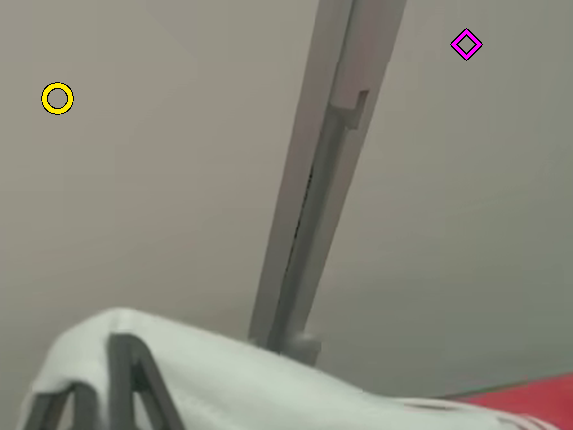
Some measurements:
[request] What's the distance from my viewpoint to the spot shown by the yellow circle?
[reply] About 13.4 inches.
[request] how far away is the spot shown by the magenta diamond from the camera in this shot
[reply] About 19.2 inches from the camera.
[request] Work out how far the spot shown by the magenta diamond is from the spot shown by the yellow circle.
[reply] 11.2 inches or so.
